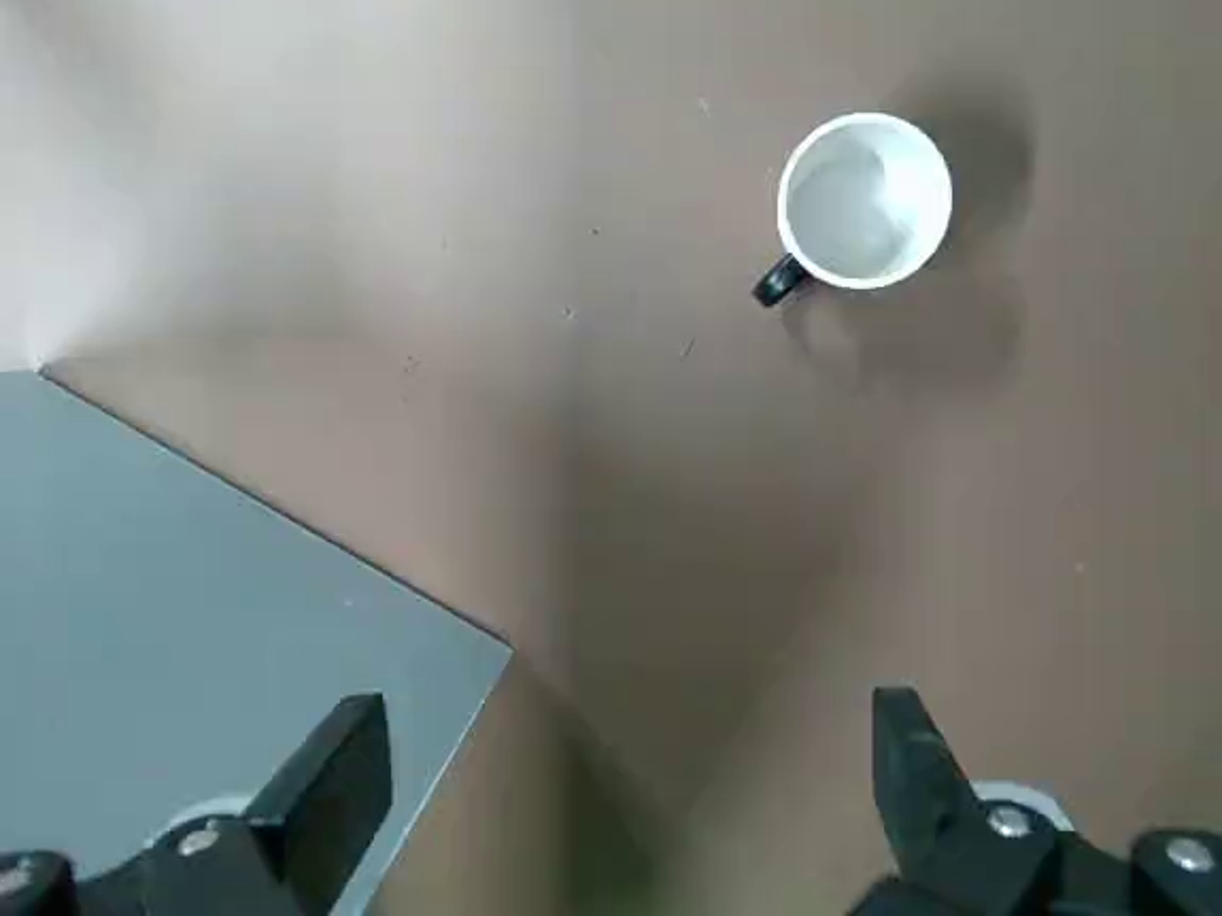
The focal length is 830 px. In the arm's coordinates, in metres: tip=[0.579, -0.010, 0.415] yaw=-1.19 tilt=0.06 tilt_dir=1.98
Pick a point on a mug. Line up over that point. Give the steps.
Mug: at (866, 194)
Spot straight below the gripper: (709, 419)
Gap right in the image ≈ 0.103 m
Gap up in the image ≈ 0.146 m
Image right, in the arm's axes = (cos(yaw), sin(yaw)) = (cos(-1.19), sin(-1.19)) = (0.372, -0.928)
Image up, in the arm's axes = (-sin(yaw), cos(yaw)) = (0.928, 0.372)
Move = gap right * image right + gap up * image up = 0.103 * (0.372, -0.928) + 0.146 * (0.928, 0.372) = (0.174, -0.041) m
Target = tip + move = (0.579, -0.010) + (0.174, -0.041) = (0.753, -0.051) m
Distance to move = sqrt(0.174^2 + (-0.041)^2) = 0.179 m
Lined up before the move (within 0.02 m)? 0.179 >= 0.02, so no
